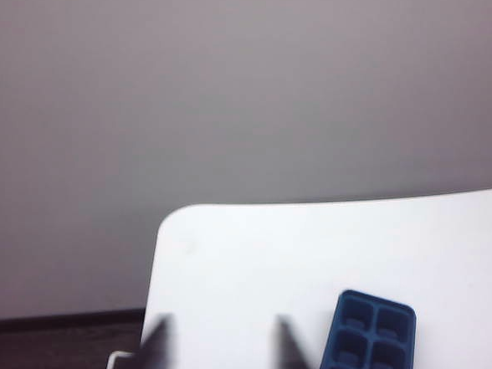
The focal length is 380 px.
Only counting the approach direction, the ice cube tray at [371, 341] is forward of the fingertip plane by 137 mm.
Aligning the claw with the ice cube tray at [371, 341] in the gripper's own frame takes 96 mm to the right and 181 mm down.
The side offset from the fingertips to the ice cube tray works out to 96 mm to the right.
